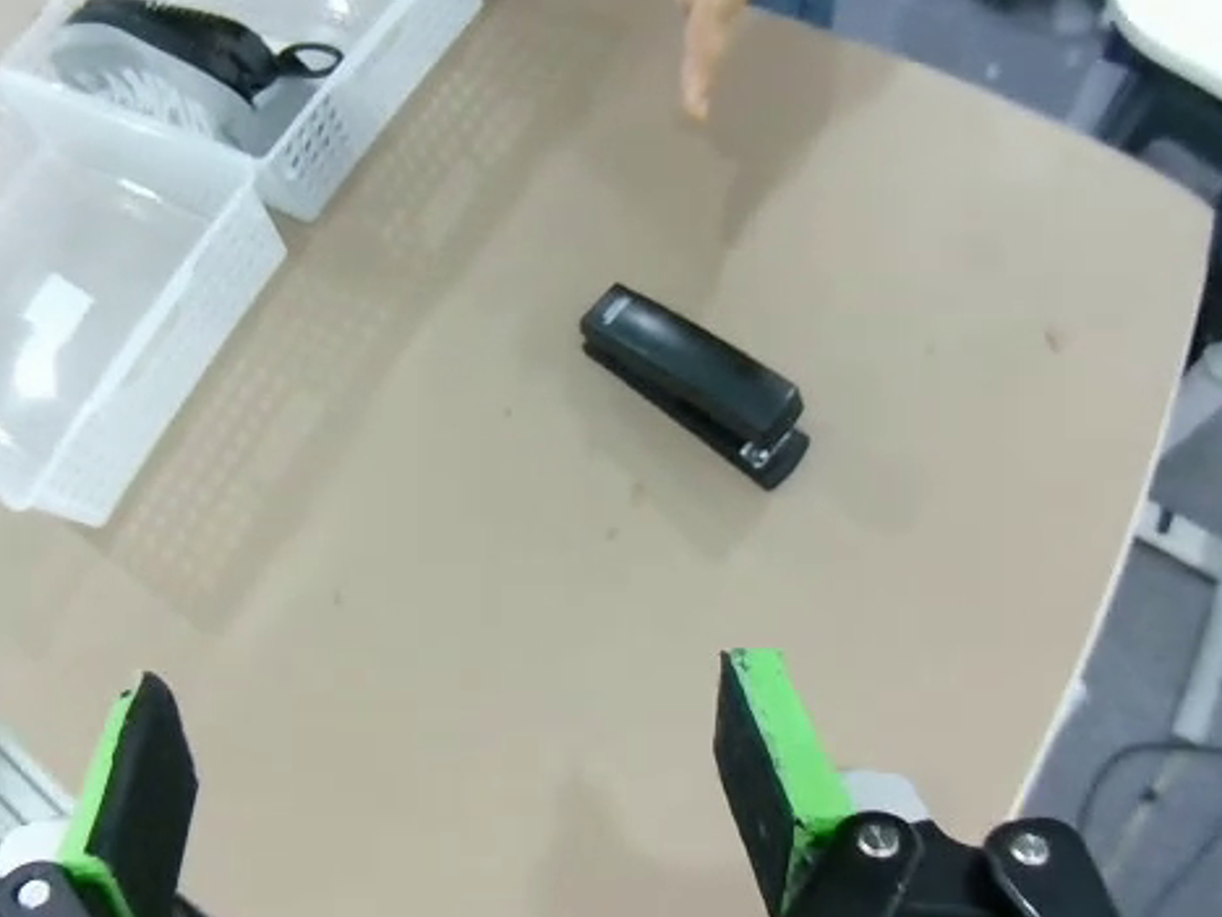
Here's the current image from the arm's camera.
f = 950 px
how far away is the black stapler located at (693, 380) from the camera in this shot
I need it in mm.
The black stapler located at (693, 380) sits about 404 millimeters away.
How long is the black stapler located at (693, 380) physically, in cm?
11.8 centimeters.
